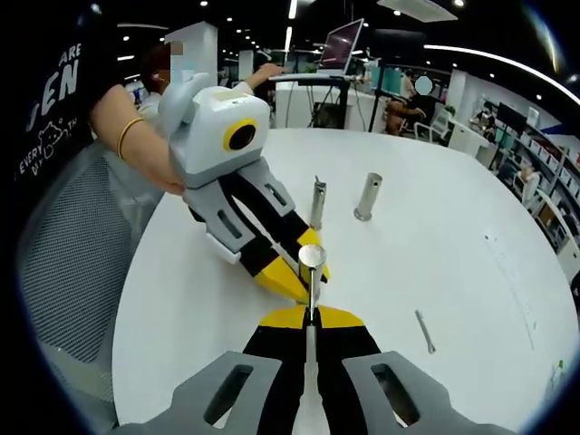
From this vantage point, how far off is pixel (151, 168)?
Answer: About 143 millimetres.
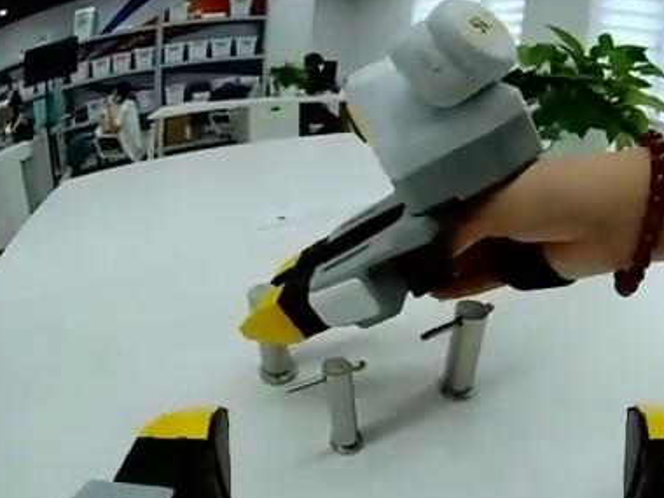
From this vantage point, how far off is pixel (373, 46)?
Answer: About 4747 millimetres.
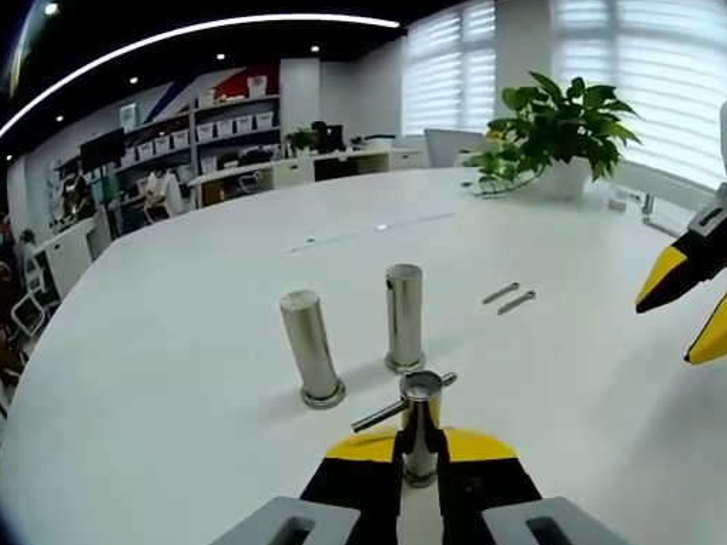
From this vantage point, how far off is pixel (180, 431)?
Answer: About 140 millimetres.
